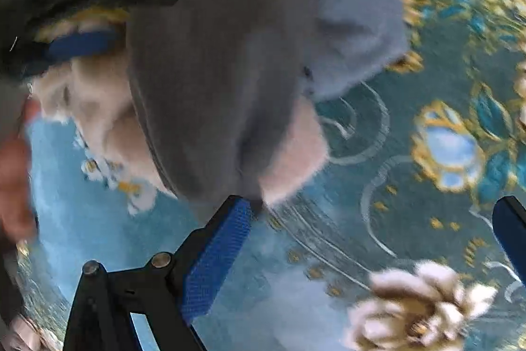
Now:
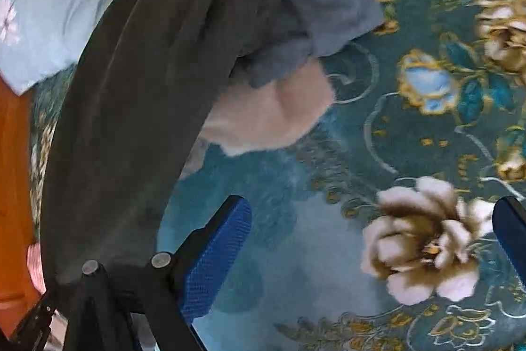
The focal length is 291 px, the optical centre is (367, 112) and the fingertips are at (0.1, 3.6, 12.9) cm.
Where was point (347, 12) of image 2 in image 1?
[367, 39]
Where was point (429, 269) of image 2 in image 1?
[414, 346]
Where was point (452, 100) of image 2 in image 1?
[473, 175]
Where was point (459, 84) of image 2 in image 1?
[485, 155]
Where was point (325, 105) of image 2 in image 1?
[315, 161]
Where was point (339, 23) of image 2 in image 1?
[355, 55]
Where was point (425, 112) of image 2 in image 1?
[441, 188]
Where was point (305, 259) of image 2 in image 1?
[280, 328]
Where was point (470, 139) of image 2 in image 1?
[484, 222]
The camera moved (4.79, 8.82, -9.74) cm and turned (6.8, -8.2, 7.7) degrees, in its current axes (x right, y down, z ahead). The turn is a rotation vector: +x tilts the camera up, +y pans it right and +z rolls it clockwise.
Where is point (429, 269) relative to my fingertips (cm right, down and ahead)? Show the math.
Match in image 1: (414, 346)
Lens distortion: too large to triangulate
Depth ≈ 29.1 cm
Right of the camera ≈ 7.1 cm
Down from the camera ≈ 17.9 cm
From the fingertips = (right, down, depth) - fingertips = (7.1, 17.9, 29.1) - (0.1, 3.6, 12.9) = (7.0, 14.3, 16.2) cm
Between the fingers? no
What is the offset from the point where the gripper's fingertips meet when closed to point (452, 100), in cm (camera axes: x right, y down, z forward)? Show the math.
Match in image 1: (473, 175)
Lens distortion: small
With the camera's turn undone = (473, 175) rotated by (-6.8, 8.2, -7.7) degrees = (538, 199)
Shift in y = 199 - 100 = 99 px
Pixels from centre = 199 - 112 = 87 px
Depth = (focal length × move down - pixels from centre × move ahead) / shift = (291 × 8.82 - 87 × (-9.74)) / 99 = (2566.62 - (-847.38)) / 99 = 3414 / 99 = 34.5 cm
Right of the camera ≈ 10.3 cm
Down from the camera ≈ -1.4 cm
From the fingertips = (right, down, depth) - fingertips = (10.3, -1.4, 34.5) - (0.1, 3.6, 12.9) = (10.2, -5.0, 21.6) cm
Between the fingers? no
